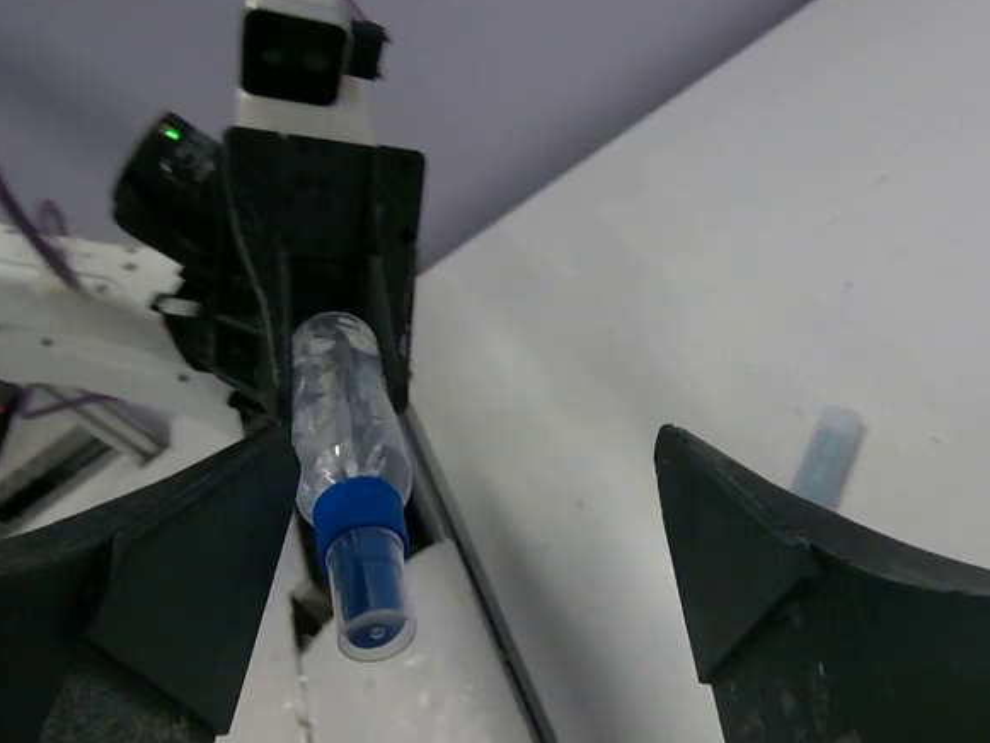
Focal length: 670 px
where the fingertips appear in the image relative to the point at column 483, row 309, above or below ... below
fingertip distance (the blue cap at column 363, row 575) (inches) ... 1.5
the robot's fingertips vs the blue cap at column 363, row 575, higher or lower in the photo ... higher
